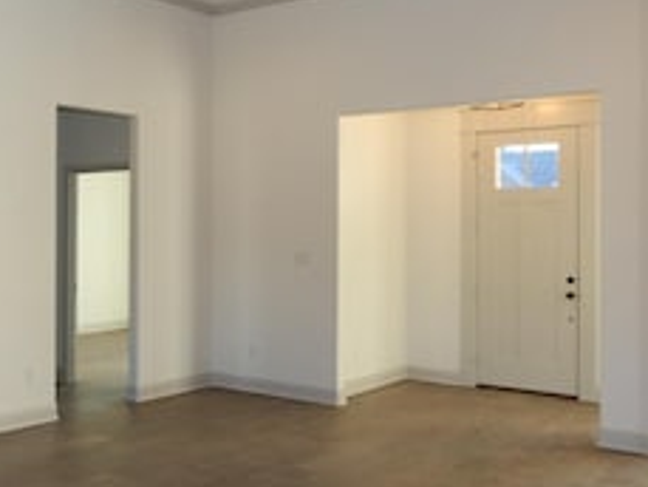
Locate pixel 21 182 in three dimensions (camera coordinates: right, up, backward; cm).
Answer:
(-225, 45, -592)

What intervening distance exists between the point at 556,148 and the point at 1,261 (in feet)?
16.2

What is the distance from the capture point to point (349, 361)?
759 centimetres

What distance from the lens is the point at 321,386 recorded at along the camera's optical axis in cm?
738

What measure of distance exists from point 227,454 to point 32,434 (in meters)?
1.44

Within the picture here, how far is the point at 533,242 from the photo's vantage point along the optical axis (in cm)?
799

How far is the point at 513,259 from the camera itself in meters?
8.08

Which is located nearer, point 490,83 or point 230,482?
point 230,482

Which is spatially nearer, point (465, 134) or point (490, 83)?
point (490, 83)

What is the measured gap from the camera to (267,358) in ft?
25.1

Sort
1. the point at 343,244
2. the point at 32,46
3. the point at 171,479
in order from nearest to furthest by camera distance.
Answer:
the point at 171,479, the point at 32,46, the point at 343,244

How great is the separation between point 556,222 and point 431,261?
1190 millimetres

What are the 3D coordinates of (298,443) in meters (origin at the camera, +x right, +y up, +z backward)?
(-0.22, -1.38, -6.00)

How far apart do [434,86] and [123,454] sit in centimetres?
367

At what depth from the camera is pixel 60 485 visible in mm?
4739

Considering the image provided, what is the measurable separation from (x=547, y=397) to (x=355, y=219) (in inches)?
89.0

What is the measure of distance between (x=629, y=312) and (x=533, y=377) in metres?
2.05

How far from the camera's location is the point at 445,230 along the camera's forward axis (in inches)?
330

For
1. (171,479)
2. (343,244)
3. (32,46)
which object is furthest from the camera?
(343,244)

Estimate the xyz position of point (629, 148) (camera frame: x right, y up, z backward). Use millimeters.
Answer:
(1965, 647, -6106)

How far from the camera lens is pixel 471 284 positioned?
8.30 meters

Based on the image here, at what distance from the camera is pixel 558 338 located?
7926 millimetres

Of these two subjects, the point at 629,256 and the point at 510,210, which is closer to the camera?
the point at 629,256
